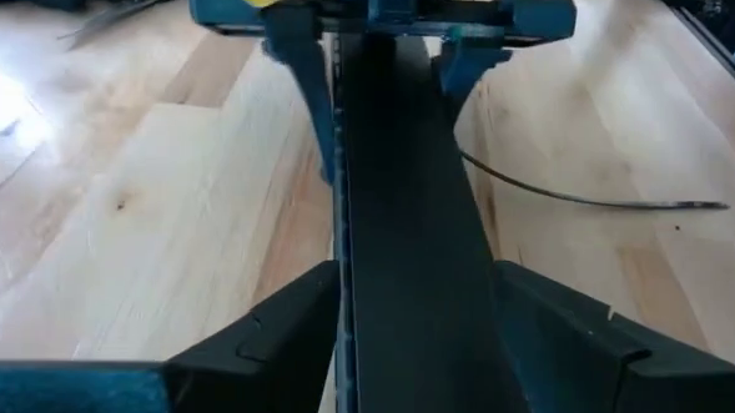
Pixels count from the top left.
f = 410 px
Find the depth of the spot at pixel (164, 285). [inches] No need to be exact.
7 inches
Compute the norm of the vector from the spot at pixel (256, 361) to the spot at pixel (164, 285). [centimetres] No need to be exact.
15 centimetres
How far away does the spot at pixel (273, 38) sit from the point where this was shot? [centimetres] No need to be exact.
18 centimetres
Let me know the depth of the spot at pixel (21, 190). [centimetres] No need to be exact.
21 centimetres
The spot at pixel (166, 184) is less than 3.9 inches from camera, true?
no
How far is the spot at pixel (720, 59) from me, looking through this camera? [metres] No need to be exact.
0.37 metres
